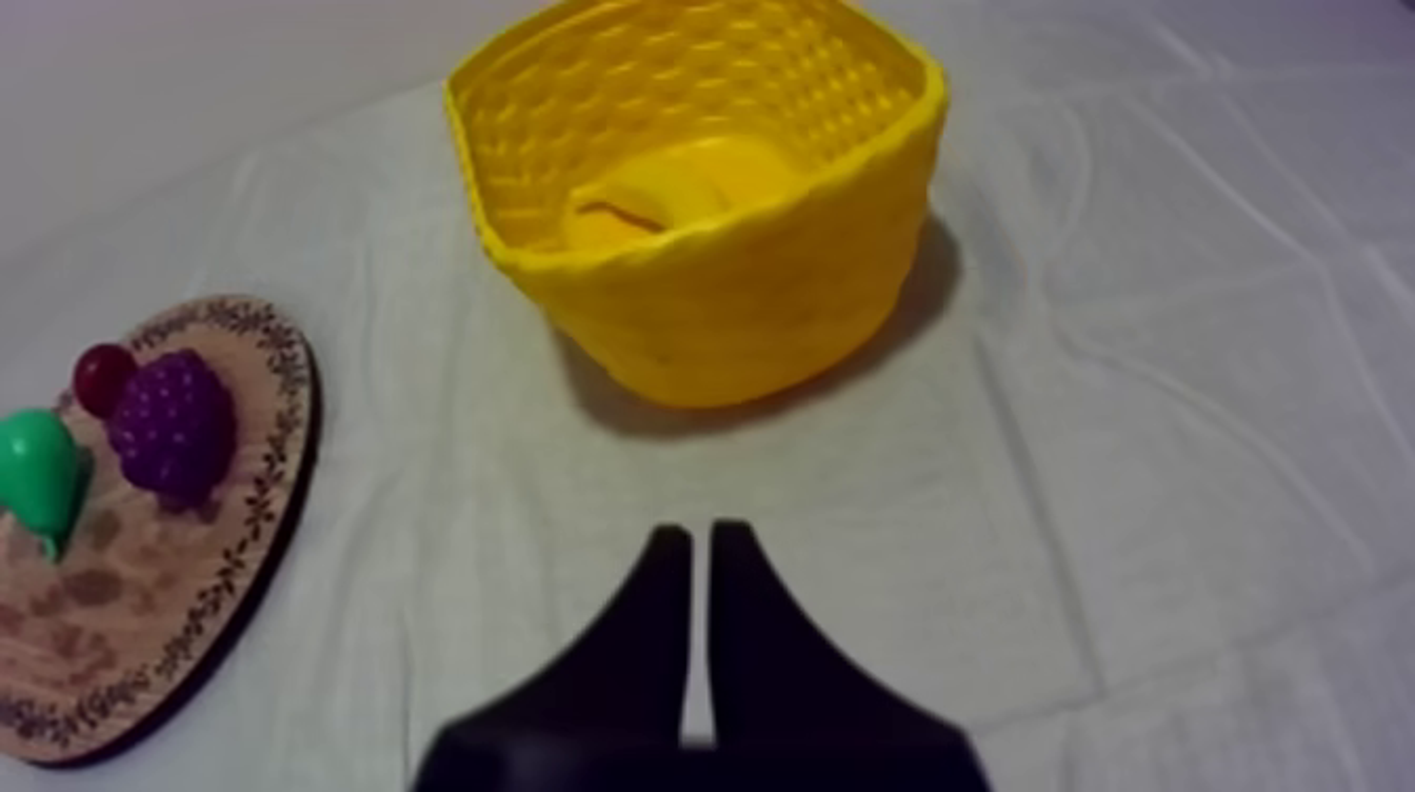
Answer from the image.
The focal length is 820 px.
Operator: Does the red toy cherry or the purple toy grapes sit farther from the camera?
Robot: Probably the red toy cherry.
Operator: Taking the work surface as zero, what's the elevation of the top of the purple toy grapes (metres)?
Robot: Its top is 0.051 m up.
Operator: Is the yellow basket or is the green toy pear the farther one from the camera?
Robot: The green toy pear is further.
